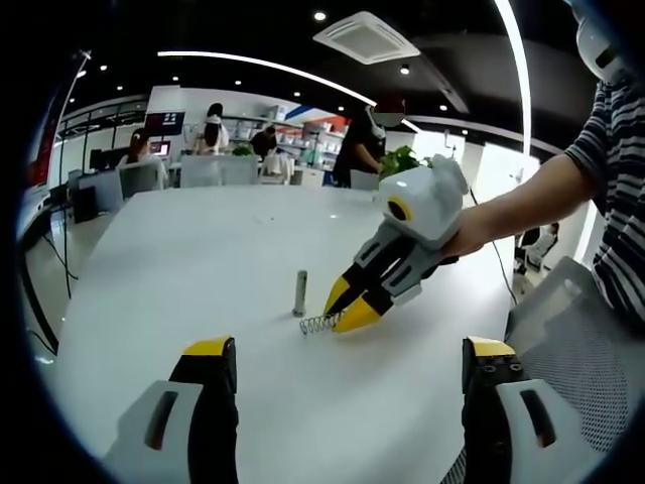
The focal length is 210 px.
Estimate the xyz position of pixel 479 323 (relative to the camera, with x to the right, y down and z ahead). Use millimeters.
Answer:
(223, 121, 282)

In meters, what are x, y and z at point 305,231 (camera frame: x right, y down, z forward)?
(-0.092, -0.044, 0.526)

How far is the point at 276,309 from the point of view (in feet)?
0.811

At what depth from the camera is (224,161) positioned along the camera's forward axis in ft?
3.120

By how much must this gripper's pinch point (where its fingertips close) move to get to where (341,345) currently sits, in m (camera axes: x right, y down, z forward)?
(-0.005, 0.046, 0.100)

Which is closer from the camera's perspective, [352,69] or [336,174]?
[336,174]

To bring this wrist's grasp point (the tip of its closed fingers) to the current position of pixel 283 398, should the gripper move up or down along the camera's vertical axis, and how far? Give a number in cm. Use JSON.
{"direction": "down", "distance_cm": 6.7}

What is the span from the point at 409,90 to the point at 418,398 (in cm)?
434.4

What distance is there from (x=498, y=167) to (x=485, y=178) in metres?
0.377

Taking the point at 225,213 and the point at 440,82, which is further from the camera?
the point at 440,82

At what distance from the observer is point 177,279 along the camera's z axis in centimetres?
24.0

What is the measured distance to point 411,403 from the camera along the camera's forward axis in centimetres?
15.3

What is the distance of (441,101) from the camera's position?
2984mm

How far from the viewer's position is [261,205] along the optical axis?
694 mm

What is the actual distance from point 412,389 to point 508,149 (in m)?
4.586

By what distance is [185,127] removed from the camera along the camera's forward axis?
2984 millimetres

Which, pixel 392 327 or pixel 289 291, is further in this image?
pixel 289 291

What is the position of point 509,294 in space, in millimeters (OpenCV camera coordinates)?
(403, 111, 391)

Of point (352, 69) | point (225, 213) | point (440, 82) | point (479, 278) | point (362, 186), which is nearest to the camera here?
point (479, 278)

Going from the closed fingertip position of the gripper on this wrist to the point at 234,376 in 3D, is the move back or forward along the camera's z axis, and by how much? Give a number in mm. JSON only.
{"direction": "back", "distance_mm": 35}

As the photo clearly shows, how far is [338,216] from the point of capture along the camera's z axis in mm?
727

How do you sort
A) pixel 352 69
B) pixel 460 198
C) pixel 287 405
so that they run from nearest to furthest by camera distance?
pixel 287 405 < pixel 460 198 < pixel 352 69

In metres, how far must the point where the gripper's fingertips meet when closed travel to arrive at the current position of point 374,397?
0.090

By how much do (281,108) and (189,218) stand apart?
504.7 centimetres

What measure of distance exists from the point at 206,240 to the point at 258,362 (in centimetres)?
31.2

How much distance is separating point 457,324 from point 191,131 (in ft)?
16.724

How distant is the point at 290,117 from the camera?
14.451 feet
